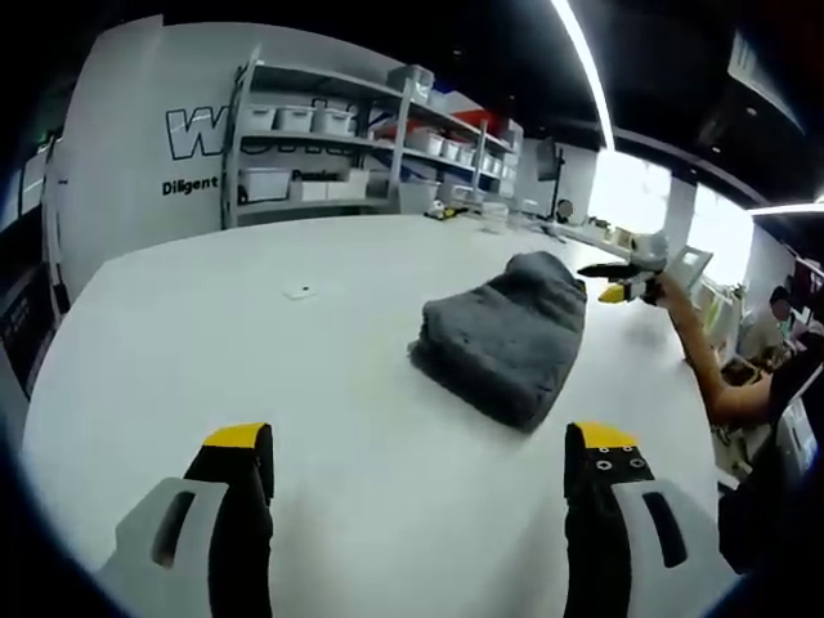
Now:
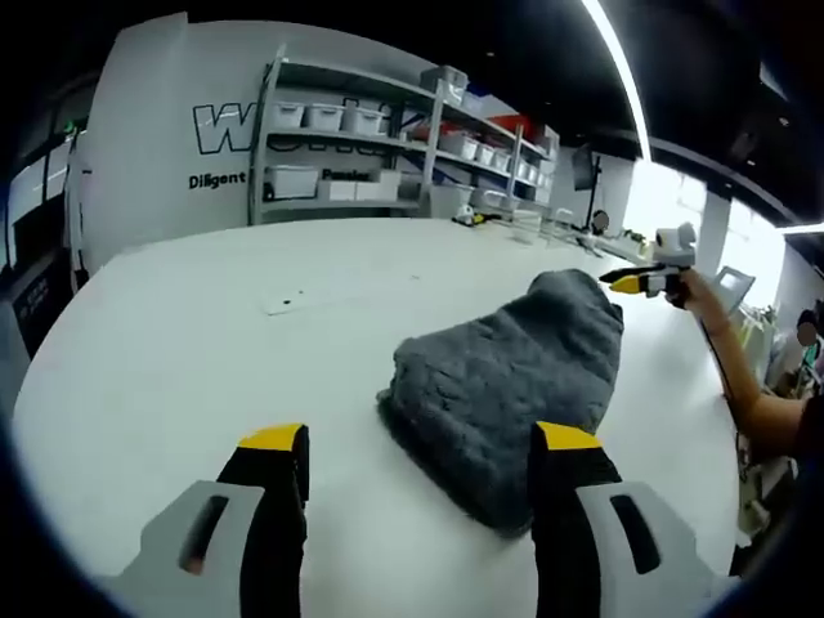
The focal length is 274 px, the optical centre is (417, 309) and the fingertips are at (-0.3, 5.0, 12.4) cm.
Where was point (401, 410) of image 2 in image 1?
[438, 343]
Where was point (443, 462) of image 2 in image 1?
[468, 376]
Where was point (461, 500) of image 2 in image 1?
[482, 407]
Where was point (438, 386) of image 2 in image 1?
[458, 329]
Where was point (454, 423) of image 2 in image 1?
[473, 350]
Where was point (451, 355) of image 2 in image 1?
[461, 311]
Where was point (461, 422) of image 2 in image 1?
[477, 350]
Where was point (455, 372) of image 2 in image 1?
[465, 322]
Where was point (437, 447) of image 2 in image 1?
[463, 364]
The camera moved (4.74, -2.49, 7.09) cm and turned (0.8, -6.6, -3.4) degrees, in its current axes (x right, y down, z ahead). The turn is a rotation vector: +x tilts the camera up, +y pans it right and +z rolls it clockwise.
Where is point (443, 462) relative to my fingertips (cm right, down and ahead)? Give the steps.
Same point in image 1: (468, 376)
Lens distortion: too large to triangulate
Depth: about 14.3 cm
Right of the camera: about 1.5 cm
Down from the camera: about 9.0 cm
From the fingertips = (right, down, depth) - fingertips = (1.5, 9.0, 14.3) - (-0.3, 5.0, 12.4) = (1.8, 4.0, 1.9) cm
Between the fingers? no
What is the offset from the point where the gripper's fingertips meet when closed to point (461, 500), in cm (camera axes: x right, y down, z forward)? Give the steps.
Same point in image 1: (482, 407)
Lens distortion: too large to triangulate
Depth: about 13.4 cm
Right of the camera: about 2.6 cm
Down from the camera: about 11.5 cm
From the fingertips = (right, down, depth) - fingertips = (2.6, 11.5, 13.4) - (-0.3, 5.0, 12.4) = (2.9, 6.5, 1.0) cm
Between the fingers? no
